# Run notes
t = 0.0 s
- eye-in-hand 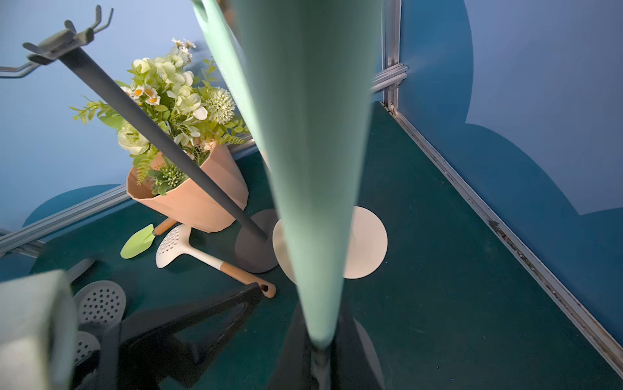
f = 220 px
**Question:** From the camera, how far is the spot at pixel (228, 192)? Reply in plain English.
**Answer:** The camera depth at the spot at pixel (228, 192) is 48.4 cm.

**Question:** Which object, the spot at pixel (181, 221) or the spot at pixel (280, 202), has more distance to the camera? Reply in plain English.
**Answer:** Comparing the spot at pixel (280, 202) and the spot at pixel (181, 221), the more distant object is the spot at pixel (181, 221).

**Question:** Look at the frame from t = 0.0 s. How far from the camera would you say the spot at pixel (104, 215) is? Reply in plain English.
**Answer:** The depth of the spot at pixel (104, 215) is 69.3 cm.

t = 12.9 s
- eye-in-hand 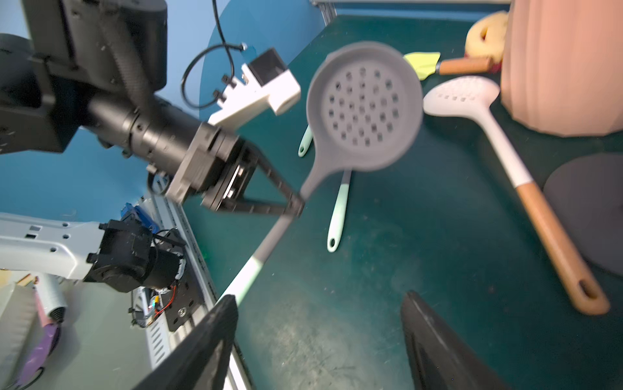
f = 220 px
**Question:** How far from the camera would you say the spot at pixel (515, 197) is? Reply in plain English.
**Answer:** The distance between the camera and the spot at pixel (515, 197) comes out to 28.1 cm.

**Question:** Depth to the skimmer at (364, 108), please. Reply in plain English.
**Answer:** The estimated depth of the skimmer at (364, 108) from the camera is 22.4 cm.

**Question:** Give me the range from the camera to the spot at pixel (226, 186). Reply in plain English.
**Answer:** The distance between the camera and the spot at pixel (226, 186) comes out to 18.2 cm.

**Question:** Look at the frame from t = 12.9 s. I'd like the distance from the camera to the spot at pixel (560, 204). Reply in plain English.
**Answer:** The camera sees the spot at pixel (560, 204) at a depth of 25.7 cm.

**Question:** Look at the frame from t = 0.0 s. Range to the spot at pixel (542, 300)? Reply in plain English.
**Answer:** From the lens, the spot at pixel (542, 300) is about 31.2 cm away.

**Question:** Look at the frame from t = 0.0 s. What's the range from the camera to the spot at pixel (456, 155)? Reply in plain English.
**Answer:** The depth of the spot at pixel (456, 155) is 48.3 cm.

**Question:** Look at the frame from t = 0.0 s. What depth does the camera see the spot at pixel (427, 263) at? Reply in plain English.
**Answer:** The spot at pixel (427, 263) appears at a camera distance of 37.9 cm.

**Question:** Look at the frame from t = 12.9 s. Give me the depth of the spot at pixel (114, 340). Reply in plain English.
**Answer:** In camera coordinates, the spot at pixel (114, 340) has a depth of 41.8 cm.

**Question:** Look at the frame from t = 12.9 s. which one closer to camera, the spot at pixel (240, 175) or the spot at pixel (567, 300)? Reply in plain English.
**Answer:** The nearer to the camera, of the spot at pixel (240, 175) and the spot at pixel (567, 300), is the spot at pixel (240, 175).

